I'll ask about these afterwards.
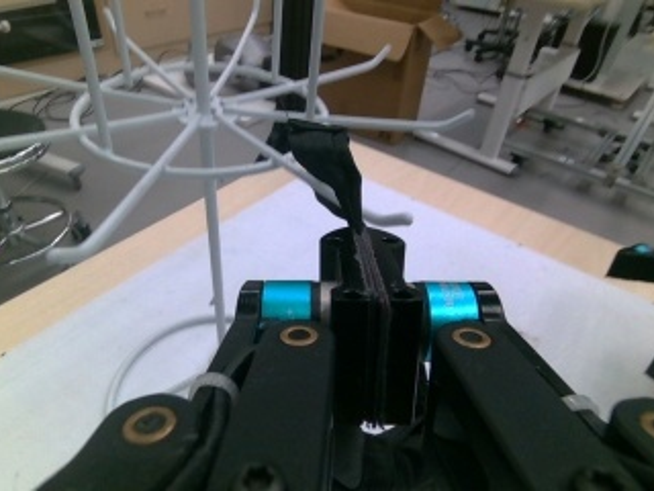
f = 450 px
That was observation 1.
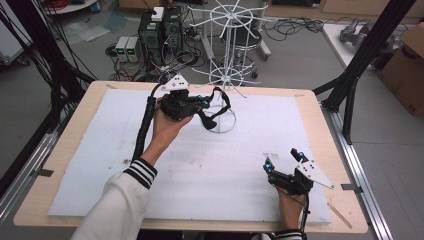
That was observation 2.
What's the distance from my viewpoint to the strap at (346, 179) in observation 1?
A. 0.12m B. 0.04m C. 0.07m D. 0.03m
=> A
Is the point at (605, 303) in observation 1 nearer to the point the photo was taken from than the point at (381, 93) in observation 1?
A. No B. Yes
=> B
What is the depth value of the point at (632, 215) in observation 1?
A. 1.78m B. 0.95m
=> A
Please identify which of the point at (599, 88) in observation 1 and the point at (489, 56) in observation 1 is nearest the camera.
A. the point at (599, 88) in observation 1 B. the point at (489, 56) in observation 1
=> A
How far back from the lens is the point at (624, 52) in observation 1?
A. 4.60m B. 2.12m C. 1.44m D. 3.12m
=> D
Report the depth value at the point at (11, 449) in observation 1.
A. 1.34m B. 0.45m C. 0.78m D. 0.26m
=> D
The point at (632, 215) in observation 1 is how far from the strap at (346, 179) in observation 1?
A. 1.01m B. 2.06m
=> B
